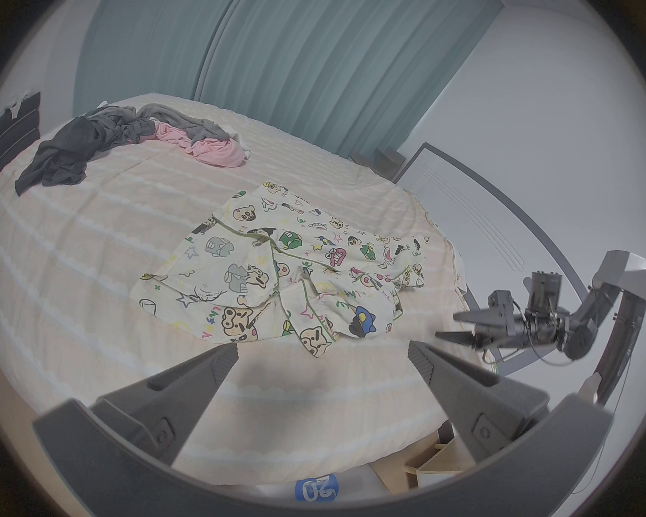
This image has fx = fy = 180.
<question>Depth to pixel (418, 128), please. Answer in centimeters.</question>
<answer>Around 124.4 centimeters.</answer>
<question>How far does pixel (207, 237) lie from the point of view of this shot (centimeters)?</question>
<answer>Around 27.5 centimeters.</answer>
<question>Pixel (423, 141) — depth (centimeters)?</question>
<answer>Around 116.9 centimeters.</answer>
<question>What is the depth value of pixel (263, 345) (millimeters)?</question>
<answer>Around 218 millimeters.</answer>
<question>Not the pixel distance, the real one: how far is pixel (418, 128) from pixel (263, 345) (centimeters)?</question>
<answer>Around 184.5 centimeters.</answer>
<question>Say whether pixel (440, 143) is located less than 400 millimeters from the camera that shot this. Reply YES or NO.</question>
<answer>NO.</answer>
